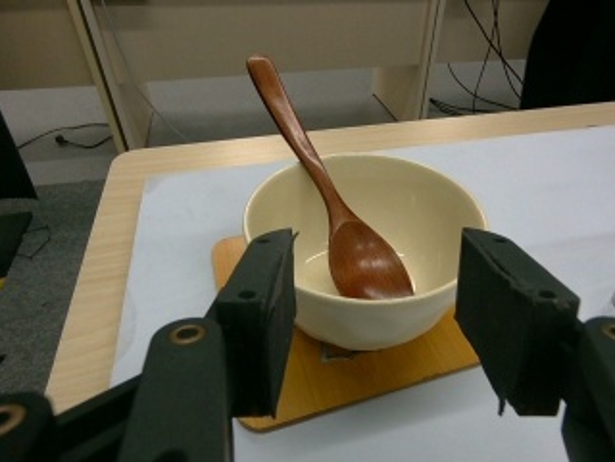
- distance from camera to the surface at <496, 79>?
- 217.4 cm from the camera.
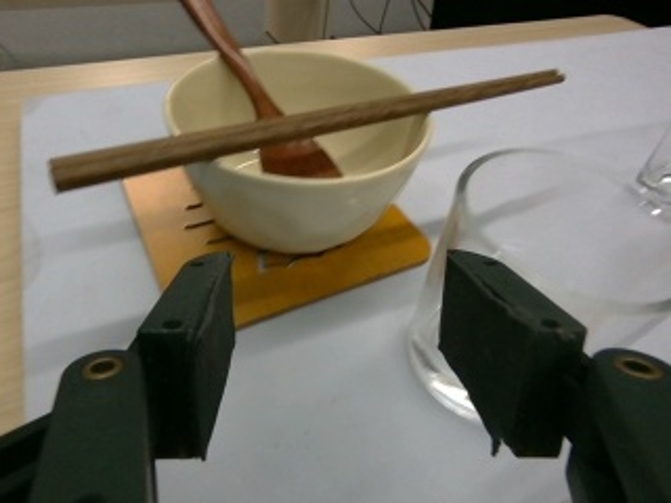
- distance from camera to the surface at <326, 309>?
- 21.5 cm from the camera.
